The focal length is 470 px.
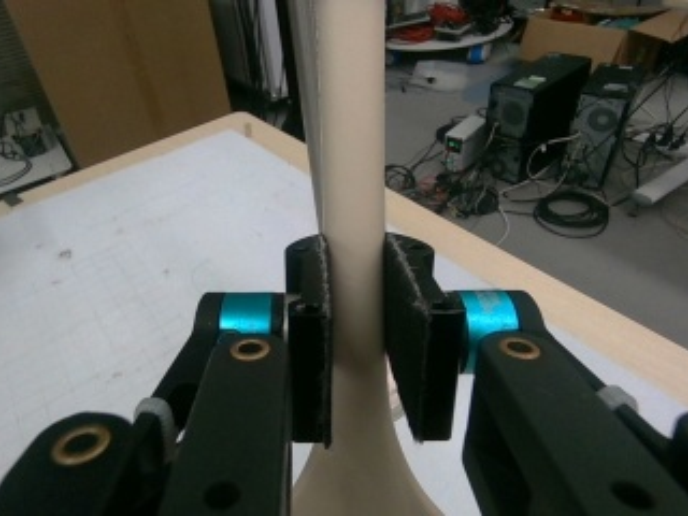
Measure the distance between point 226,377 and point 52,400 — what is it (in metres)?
0.44

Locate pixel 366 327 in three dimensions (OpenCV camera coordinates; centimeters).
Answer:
(0.5, 1.6, 10.6)

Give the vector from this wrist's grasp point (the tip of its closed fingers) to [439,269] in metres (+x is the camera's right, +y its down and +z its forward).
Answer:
(0.100, 0.006, 0.392)

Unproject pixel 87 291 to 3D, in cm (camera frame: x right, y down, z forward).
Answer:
(-29.4, 3.8, 51.2)

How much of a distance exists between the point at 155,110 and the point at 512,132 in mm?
1467

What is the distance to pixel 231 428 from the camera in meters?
0.05

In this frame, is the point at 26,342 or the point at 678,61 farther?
the point at 678,61

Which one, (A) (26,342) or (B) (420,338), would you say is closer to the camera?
(B) (420,338)

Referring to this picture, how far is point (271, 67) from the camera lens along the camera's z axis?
170.2 cm

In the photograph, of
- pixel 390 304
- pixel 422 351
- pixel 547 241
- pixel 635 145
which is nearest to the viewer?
pixel 422 351

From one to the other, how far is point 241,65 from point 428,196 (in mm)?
1164

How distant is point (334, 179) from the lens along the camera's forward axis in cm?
9.7

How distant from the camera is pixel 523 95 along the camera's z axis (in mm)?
1590

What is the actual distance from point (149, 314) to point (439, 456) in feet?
1.03

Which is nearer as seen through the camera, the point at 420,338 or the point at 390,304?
the point at 420,338

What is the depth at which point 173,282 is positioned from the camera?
51.5 cm

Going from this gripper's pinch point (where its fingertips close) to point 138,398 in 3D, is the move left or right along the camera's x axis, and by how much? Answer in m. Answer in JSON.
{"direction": "left", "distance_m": 0.181}

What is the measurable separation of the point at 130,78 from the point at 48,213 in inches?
58.28

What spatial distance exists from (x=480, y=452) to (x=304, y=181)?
0.61 m

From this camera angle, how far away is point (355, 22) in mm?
90

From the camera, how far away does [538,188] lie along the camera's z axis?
69.36 inches

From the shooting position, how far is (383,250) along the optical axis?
0.11 m

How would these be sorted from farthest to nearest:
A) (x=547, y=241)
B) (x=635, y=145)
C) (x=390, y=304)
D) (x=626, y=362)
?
(x=635, y=145) → (x=547, y=241) → (x=626, y=362) → (x=390, y=304)

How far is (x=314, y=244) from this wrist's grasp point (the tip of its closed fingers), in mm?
17

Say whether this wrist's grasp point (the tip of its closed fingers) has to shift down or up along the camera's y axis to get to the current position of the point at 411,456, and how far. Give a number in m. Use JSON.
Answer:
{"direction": "down", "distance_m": 0.141}

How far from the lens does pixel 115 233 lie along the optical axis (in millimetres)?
598

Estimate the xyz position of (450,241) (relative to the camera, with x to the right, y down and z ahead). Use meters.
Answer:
(0.120, -0.018, 0.542)
